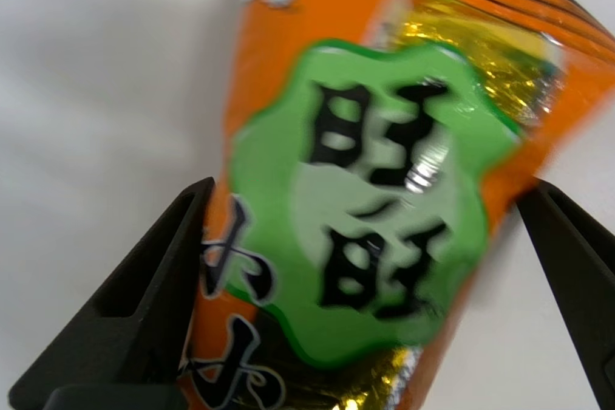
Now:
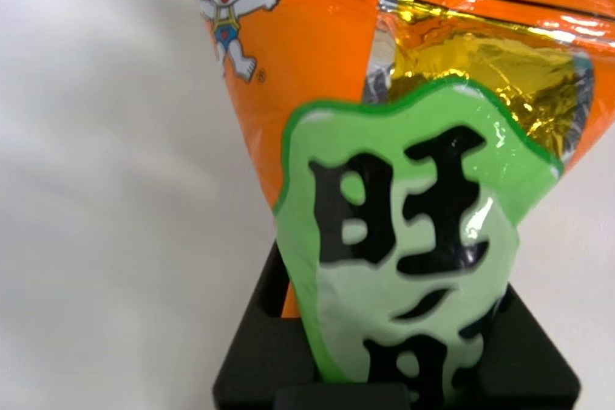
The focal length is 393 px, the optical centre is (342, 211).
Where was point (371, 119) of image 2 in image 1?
moved
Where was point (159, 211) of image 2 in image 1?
[17, 146]
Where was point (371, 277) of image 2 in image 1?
moved
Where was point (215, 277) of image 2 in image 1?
[101, 235]
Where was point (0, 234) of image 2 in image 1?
out of view
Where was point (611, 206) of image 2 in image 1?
out of view
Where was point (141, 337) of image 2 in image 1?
[17, 311]
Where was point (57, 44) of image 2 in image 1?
out of view
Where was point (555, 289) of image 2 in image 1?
hidden
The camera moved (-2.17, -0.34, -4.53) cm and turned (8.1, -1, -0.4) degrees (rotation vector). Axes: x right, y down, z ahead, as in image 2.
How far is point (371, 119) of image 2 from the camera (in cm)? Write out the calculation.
Same point in image 1: it moved, so can't triangulate
Estimated depth ≈ 5.7 cm
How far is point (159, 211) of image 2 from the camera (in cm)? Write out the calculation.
Same point in image 1: (17, 146)
Lens distortion: small
Corrected for the turn = (17, 146) rotated by (-8.1, 1, 0.4) degrees = (33, 200)
Shift in x = 33 - 159 = -126 px
Pixels from centre = 33 - 342 = -309 px
Depth = (focal length × move right - pixels from centre × move ahead) / shift = (393 × (-2.17) - (-309) × (-4.53)) / (-126) = (-852.81 - 1399.77) / (-126) = -2252.58 / (-126) = 17.9 cm
